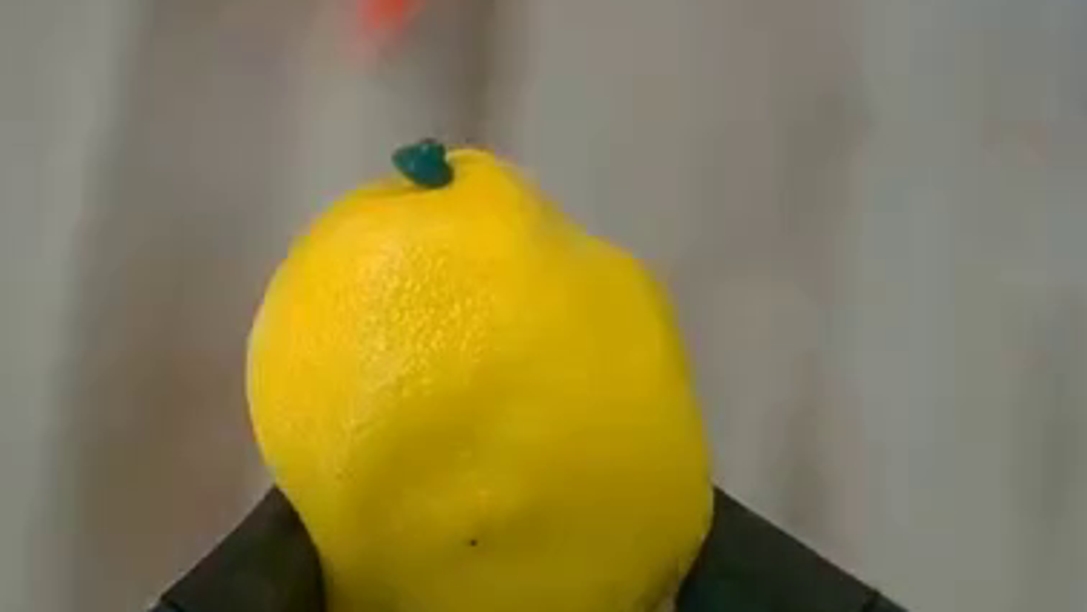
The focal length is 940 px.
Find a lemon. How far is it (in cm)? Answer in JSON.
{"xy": [475, 418], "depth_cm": 8.4}
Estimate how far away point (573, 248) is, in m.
0.090
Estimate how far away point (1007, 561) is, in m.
0.265
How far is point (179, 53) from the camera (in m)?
0.194
